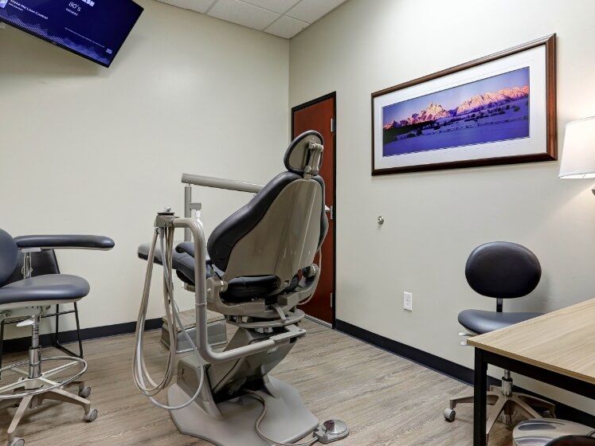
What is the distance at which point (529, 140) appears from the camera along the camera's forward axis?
75.1 inches

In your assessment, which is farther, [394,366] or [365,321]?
[365,321]

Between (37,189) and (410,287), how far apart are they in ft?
9.10

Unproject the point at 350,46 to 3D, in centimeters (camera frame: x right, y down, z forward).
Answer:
(44, -146, 315)

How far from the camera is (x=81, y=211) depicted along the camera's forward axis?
10.2 ft

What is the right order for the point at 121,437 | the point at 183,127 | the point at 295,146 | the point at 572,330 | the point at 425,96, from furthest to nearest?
the point at 183,127 → the point at 425,96 → the point at 121,437 → the point at 295,146 → the point at 572,330

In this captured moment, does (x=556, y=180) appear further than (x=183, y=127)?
No

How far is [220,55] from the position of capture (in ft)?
11.9

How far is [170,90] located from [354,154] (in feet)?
5.51

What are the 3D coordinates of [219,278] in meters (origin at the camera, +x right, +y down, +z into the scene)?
(-0.31, 0.23, 1.61)

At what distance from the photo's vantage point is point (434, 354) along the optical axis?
7.94ft

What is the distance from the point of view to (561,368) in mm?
786

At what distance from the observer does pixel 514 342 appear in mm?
949

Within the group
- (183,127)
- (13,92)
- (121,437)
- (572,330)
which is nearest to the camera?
(572,330)

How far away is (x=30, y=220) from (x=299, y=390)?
2.28 m

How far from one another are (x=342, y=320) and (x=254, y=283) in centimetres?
174

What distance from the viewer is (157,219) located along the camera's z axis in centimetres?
161

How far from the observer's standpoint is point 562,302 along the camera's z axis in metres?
1.81

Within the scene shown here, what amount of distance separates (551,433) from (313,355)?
5.46ft

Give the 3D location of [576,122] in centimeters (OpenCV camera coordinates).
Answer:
(116, -42, 151)

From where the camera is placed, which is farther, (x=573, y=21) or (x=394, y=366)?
(x=394, y=366)

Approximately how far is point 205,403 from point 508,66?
90.4 inches

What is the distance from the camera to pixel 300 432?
170 centimetres
